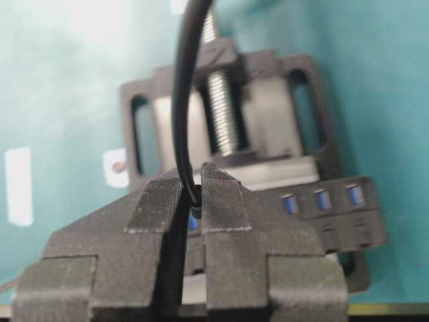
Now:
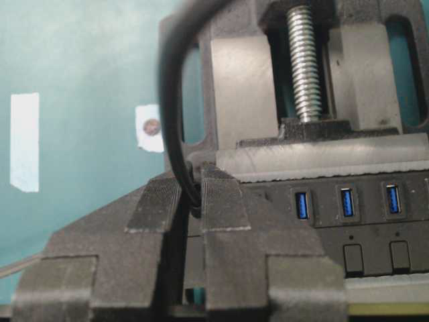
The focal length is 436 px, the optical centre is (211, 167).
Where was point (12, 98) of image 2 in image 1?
[7, 153]
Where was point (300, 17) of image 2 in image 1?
[220, 78]
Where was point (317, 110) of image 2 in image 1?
[237, 144]
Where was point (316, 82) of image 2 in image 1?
[235, 124]
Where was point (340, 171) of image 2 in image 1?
[252, 187]
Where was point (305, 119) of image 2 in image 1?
[228, 152]
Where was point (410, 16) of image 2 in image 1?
[306, 70]
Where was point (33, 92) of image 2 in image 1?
[24, 146]
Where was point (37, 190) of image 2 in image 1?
[30, 223]
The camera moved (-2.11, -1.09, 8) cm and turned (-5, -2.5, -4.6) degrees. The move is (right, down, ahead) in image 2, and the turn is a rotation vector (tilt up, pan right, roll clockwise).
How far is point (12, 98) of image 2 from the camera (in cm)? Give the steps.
Match in image 1: (7, 153)
Lens distortion: small
Corrected for the turn = (7, 153) rotated by (5, 2.5, 4.6) degrees = (31, 100)
Parallax in x = 31 - 12 = 19 px
Pixels from centre = 31 - 211 = -180 px
Depth = (focal length * move right - pixels from centre * move ahead) / parallax = (436 * (-2.11) - (-180) * 8) / 19 = (-919.96 - (-1440)) / 19 = 520.04 / 19 = 27.4 cm
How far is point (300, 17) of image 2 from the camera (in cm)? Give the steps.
Match in image 1: (220, 78)
Lens distortion: small
Corrected for the turn = (220, 78) rotated by (5, 2.5, 4.6) degrees = (248, 39)
Parallax in x = 248 - 300 = -52 px
Pixels from centre = 248 - 211 = 37 px
Depth = (focal length * move right - pixels from centre * move ahead) / parallax = (436 * (-2.11) - 37 * 8) / (-52) = (-919.96 - 296) / (-52) = -1215.96 / (-52) = 23.4 cm
